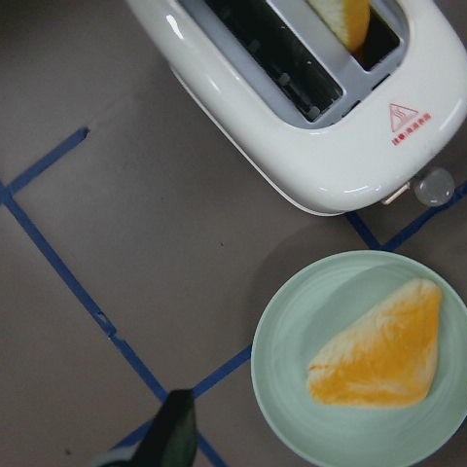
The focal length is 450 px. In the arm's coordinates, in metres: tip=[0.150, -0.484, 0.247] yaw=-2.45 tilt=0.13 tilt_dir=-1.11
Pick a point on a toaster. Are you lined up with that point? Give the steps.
Toaster: at (304, 146)
Spot straight below the gripper: (303, 301)
Error right in the picture: about -0.003 m
Error up in the picture: about 0.106 m
Picture right, in the arm's axes = (cos(yaw), sin(yaw)) = (cos(-2.45), sin(-2.45)) = (-0.770, -0.638)
Picture up, in the arm's axes = (-sin(yaw), cos(yaw)) = (0.638, -0.770)
Move = error right * picture right + error up * picture up = -0.003 * (-0.770, -0.638) + 0.106 * (0.638, -0.770) = (0.070, -0.080) m
Target = tip + move = (0.150, -0.484) + (0.070, -0.080) = (0.220, -0.564) m
Length of the move = sqrt(0.070^2 + (-0.080)^2) = 0.106 m
Lined up (within 0.02 m)? 0.106 >= 0.02, so no
